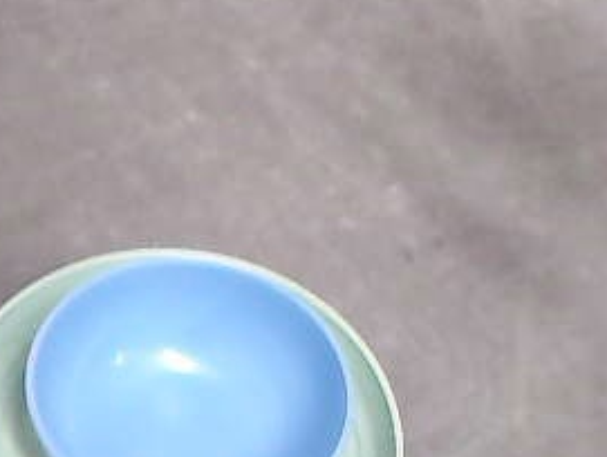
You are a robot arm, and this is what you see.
Determine whether the bowl @ (187, 393) is positioned at a distance of less than 40 cm from the camera. (Y/N)
Answer:
N
What is the distance between the camera and point (446, 368)?
Answer:
Maybe 52.6 cm.
I need to know if point (549, 48) is closer than 30 cm to the camera. (Y/N)
Answer:
N
Please tell me the depth of point (160, 68) as seen from the camera.
Answer:
65.0 cm.
Can you tell me whether point (245, 393) or point (563, 113) is closer to the camera?
Answer:
That would be point (245, 393).
Point (113, 227) is it farther from camera than point (101, 1)? (Y/N)
Answer:
N
What's the distance between the bowl @ (187, 393) and point (446, 368)?
Answer:
My estimate is 13.7 cm.
